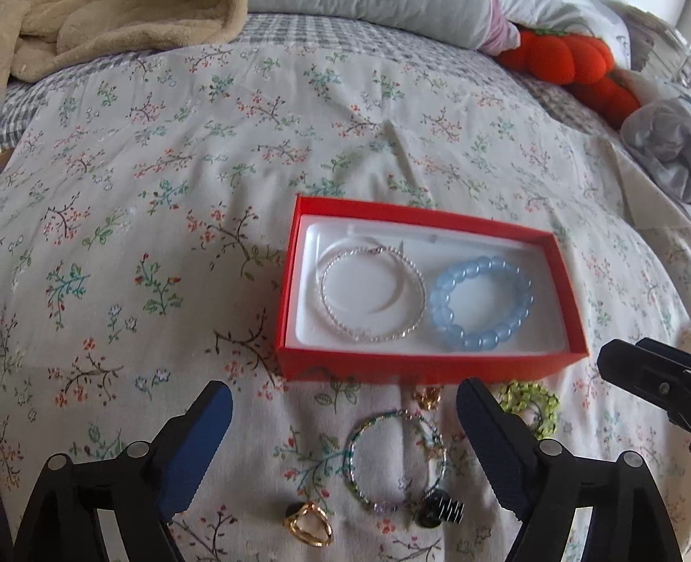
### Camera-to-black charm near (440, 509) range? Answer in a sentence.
The camera is separated from the black charm near (440, 509) by 5.8 inches.

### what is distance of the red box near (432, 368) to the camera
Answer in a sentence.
The depth at the red box near (432, 368) is 6.0 inches.

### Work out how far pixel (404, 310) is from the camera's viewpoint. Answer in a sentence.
Pixel (404, 310) lies at roughly 7.0 inches from the camera.

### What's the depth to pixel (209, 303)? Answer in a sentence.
Measured from the camera, pixel (209, 303) is 7.5 inches away.

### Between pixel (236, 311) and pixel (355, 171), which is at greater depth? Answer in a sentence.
In terms of distance to the camera, between pixel (236, 311) and pixel (355, 171) the larger belongs to pixel (355, 171).

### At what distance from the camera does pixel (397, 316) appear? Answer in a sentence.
Looking through the camera, pixel (397, 316) is about 6.9 inches away.

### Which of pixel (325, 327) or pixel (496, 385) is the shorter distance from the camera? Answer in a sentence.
When pixel (325, 327) and pixel (496, 385) are compared by distance to the camera, the closer is pixel (325, 327).

